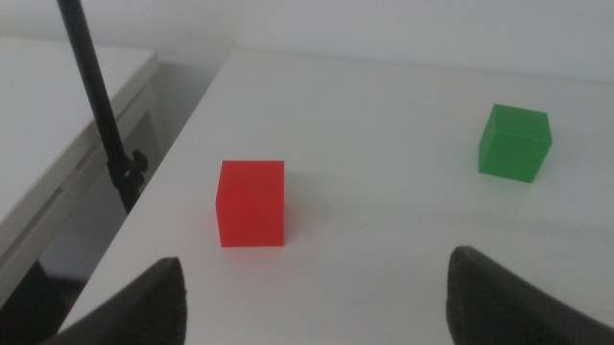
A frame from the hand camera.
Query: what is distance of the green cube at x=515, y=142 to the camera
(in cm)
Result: 40.1cm
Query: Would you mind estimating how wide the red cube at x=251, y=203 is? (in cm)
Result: 5.0cm
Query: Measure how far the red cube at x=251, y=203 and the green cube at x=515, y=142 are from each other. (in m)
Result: 0.252m
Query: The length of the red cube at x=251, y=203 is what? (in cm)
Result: 7.0cm
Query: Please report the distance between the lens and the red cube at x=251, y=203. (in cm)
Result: 31.8cm
